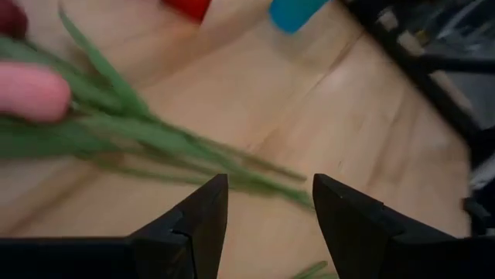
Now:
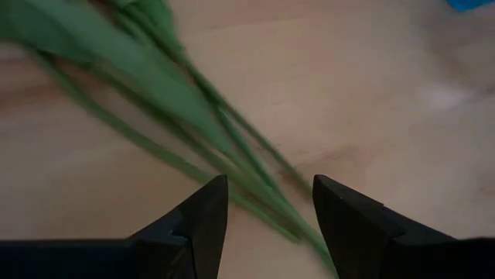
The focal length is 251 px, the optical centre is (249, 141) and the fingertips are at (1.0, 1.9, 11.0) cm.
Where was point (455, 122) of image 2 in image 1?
[323, 92]
